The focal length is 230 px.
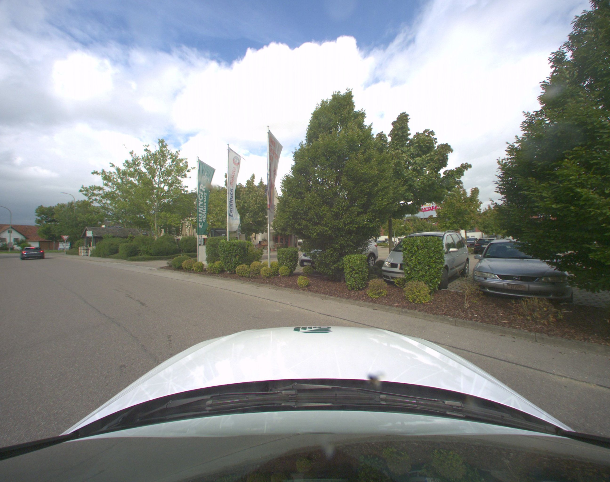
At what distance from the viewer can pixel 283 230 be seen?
112 feet

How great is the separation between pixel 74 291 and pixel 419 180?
1331cm

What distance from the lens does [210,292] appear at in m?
7.44

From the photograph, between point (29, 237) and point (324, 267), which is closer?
point (324, 267)

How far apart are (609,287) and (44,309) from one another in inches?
441

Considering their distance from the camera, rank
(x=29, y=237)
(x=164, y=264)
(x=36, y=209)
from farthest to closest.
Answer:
(x=29, y=237), (x=36, y=209), (x=164, y=264)

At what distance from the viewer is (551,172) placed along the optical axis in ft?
10.3

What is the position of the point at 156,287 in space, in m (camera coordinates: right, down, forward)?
(-5.65, 1.74, 8.45)

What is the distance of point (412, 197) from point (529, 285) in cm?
593

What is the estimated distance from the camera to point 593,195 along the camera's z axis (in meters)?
2.85

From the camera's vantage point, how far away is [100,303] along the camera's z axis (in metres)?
6.17

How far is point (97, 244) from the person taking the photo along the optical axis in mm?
25804

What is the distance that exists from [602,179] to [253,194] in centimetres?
1718

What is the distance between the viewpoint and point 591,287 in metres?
3.32

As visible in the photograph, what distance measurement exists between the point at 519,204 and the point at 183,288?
31.0 feet

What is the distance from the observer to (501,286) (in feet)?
16.7

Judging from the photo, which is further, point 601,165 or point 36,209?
point 36,209

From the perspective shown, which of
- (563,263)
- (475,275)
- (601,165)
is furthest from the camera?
(475,275)

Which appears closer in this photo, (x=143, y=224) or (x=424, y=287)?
(x=424, y=287)

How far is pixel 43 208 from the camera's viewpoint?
4607 centimetres

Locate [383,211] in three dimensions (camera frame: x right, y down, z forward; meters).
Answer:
(2.20, -0.83, 6.77)

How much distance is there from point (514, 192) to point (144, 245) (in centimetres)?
2572

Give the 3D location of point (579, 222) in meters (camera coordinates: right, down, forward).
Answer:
(3.46, -0.22, 2.91)
